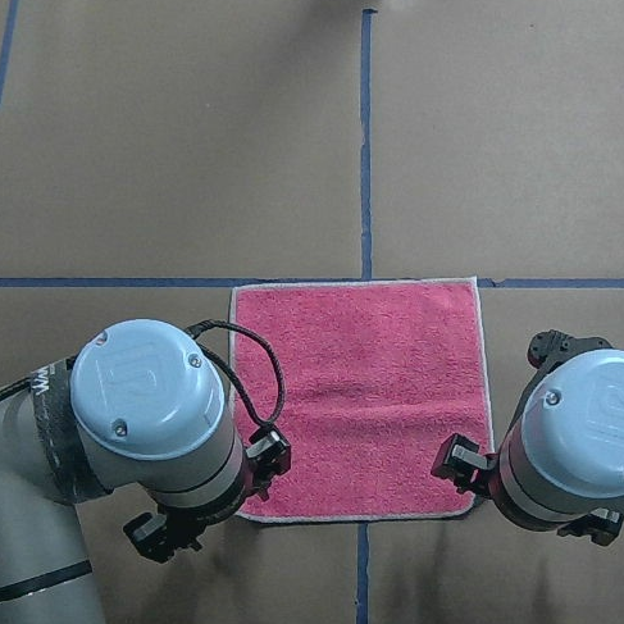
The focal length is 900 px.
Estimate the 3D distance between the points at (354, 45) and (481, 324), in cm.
36.5
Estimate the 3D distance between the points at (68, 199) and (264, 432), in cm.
39.6
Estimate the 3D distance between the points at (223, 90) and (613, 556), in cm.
63.6
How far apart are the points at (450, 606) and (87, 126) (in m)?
0.632
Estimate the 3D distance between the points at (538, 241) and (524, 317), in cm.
8.7
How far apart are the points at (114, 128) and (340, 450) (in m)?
0.441
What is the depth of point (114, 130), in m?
0.964
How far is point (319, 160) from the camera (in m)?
0.945
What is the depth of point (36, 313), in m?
0.887
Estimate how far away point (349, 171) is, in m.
0.942
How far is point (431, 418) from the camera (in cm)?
84.1
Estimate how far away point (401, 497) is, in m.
0.818
